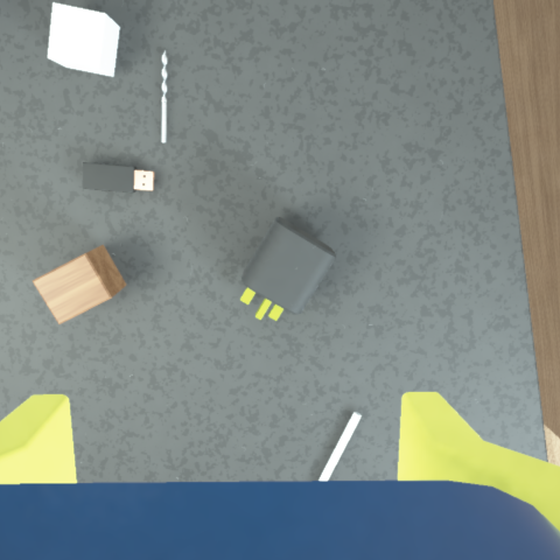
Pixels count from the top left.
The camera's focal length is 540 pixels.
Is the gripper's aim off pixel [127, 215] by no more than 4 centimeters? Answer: no
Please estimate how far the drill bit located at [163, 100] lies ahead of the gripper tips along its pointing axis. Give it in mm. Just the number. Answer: 252
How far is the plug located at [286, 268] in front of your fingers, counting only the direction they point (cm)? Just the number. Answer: 21.4
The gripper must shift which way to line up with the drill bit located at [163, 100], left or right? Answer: left
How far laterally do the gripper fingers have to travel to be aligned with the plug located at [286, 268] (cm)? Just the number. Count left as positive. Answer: -1.7
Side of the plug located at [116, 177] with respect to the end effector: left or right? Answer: left
